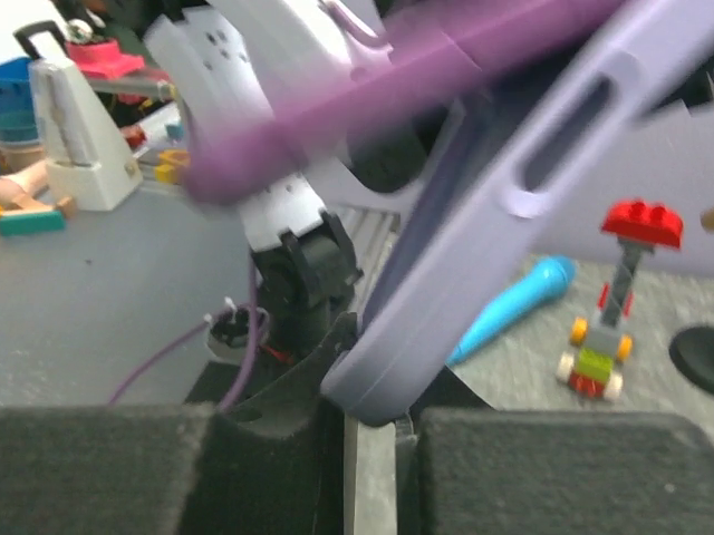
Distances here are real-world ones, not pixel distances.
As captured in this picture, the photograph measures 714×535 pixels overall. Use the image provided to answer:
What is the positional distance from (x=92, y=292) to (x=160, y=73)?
2.791ft

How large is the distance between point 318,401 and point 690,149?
0.682 meters

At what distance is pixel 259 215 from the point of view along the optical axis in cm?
42.8

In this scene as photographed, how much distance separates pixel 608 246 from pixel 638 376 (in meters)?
0.249

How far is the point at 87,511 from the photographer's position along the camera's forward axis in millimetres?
32

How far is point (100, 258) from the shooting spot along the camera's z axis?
663 millimetres

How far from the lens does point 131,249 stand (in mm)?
679

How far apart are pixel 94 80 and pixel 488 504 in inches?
55.88

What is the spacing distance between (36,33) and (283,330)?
4.919 feet

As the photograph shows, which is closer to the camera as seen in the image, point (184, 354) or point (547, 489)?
point (547, 489)

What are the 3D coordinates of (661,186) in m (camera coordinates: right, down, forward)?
(0.410, -0.109, 0.615)

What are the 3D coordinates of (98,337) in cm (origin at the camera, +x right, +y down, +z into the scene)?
(-27.7, 7.5, 54.6)

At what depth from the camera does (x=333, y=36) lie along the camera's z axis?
0.914ft

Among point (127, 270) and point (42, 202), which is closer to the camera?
point (127, 270)

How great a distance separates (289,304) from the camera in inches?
17.57

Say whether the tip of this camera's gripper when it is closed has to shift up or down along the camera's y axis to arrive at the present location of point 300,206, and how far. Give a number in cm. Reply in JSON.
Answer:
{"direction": "up", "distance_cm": 7.2}

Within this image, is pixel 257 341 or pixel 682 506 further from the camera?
pixel 257 341

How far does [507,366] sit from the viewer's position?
1.670 feet

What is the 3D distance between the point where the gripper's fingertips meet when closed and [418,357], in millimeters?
76

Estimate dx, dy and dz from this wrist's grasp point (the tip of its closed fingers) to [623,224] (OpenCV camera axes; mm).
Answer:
(211, -53, 229)

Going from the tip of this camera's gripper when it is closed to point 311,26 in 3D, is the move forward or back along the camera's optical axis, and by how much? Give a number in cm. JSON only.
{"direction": "forward", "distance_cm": 12.0}

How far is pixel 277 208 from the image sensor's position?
42.6 cm

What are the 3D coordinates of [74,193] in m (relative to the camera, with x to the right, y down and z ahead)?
(-0.413, -0.109, 0.744)

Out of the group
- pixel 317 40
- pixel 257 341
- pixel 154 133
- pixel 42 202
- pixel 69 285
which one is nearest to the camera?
pixel 317 40

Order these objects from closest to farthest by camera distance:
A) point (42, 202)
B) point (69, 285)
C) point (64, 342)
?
point (64, 342), point (69, 285), point (42, 202)

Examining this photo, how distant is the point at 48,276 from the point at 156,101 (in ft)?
2.332

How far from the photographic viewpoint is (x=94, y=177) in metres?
0.729
